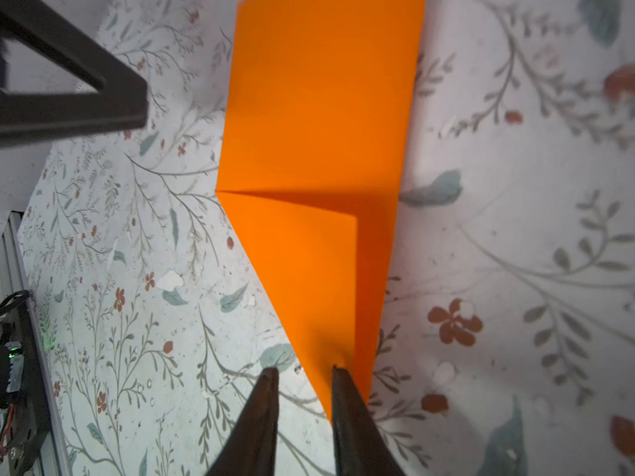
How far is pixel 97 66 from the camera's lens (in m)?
0.099

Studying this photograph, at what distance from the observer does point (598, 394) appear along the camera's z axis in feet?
0.277

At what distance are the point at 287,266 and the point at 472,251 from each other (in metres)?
0.079

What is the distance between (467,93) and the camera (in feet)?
0.376

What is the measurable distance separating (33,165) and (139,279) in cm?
45.0

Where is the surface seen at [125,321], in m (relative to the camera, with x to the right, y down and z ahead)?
(-0.159, 0.065, 0.215)

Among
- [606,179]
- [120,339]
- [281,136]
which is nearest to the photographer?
[606,179]

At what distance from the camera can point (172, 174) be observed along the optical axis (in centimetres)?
21.5

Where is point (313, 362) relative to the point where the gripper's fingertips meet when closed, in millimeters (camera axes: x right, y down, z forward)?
(3, 3, 23)

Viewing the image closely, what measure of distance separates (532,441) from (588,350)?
3.2 cm

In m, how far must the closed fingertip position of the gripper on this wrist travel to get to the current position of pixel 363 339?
0.030

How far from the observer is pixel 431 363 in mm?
106

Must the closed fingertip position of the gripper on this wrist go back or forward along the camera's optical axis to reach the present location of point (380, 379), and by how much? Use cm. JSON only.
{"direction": "forward", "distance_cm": 1.9}

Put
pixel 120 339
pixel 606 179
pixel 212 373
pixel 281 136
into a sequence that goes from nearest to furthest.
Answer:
pixel 606 179
pixel 281 136
pixel 212 373
pixel 120 339

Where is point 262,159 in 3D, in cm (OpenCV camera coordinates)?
(-3.0, -4.0, 14.4)

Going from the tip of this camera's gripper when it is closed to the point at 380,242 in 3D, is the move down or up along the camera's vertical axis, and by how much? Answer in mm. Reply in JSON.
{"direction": "up", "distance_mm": 47}

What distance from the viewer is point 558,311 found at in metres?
0.091

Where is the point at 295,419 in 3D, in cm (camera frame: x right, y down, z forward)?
(-1.1, 8.2, 13.0)

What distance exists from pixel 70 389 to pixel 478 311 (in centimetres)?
34.2

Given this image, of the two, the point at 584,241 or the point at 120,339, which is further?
the point at 120,339

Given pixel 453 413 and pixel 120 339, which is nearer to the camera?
pixel 453 413

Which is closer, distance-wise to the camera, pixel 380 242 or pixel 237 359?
pixel 380 242

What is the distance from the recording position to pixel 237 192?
15.4cm

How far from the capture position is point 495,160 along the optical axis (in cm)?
10.6

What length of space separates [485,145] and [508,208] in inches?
1.00

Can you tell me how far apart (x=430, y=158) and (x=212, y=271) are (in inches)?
5.57

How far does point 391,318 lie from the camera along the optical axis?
0.379 feet
